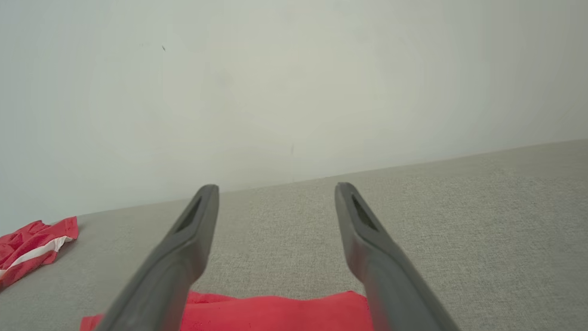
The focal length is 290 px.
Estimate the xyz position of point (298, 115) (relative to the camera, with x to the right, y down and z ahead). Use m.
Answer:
(0.008, -0.095, 0.553)

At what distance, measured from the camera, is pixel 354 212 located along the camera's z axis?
0.09m

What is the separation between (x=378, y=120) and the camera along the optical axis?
0.53 m

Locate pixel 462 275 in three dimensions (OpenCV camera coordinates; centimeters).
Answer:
(13.0, 8.5, 22.7)

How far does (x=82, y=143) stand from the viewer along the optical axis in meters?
0.66

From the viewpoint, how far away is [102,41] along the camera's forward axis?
55.2 centimetres

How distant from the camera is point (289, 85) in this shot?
0.53 metres

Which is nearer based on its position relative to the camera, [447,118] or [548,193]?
[548,193]

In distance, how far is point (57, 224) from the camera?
1.556 ft

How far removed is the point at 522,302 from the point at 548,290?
0.02 metres

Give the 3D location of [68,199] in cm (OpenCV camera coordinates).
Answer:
(-59.9, 9.2, 75.0)

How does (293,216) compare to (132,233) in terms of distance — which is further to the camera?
(132,233)

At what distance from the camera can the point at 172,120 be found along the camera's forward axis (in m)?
0.60

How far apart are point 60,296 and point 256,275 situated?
9.56 inches

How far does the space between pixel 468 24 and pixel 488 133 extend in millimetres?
189

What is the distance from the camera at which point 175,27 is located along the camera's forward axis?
0.52 metres

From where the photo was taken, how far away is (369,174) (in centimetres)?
41.5

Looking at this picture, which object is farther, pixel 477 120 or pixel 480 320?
pixel 477 120

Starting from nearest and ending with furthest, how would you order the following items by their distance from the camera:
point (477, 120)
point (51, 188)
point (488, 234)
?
point (488, 234) → point (477, 120) → point (51, 188)

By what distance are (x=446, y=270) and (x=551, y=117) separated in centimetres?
42.9

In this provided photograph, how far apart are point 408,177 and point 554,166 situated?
0.16 metres

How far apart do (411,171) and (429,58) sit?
0.677 ft

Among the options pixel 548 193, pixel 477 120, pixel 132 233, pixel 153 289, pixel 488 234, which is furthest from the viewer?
pixel 477 120
